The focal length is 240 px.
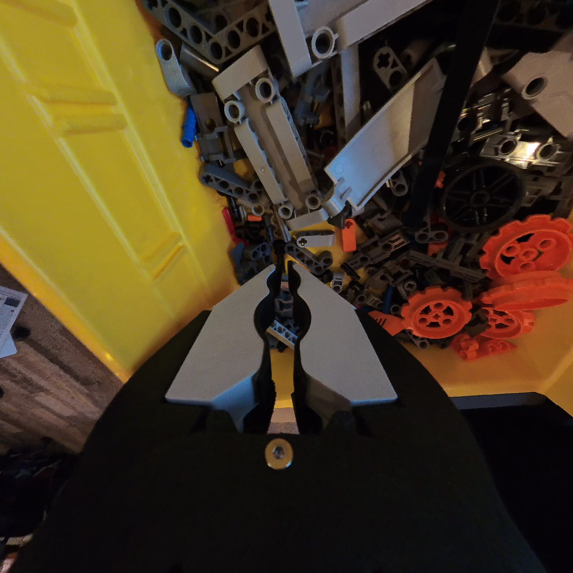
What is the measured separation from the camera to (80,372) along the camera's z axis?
4.854ft

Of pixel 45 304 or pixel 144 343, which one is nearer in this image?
pixel 45 304

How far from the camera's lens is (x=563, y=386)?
0.15 metres

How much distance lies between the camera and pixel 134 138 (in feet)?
0.26

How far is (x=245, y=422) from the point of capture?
11.6 centimetres

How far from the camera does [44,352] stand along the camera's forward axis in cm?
137.0

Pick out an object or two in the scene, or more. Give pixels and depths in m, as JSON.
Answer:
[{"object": "yellow bin", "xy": [92, 155], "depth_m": 0.067}, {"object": "thin dark pin", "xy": [280, 248], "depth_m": 0.152}]

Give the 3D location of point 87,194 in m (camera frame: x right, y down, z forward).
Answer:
(-0.054, -0.025, 0.065)

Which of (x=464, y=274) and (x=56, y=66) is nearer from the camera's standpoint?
(x=56, y=66)

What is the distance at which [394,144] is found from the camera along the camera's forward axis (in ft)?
0.33

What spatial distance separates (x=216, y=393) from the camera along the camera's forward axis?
0.215 ft

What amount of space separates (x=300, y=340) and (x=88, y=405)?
2330mm

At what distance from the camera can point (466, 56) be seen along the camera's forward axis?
0.245 ft

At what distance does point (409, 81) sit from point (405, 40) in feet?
0.05

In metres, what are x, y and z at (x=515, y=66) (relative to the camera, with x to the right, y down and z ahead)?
(0.081, -0.078, 0.085)

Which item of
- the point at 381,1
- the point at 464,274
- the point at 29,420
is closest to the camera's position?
the point at 381,1

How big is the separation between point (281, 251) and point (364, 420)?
111 mm
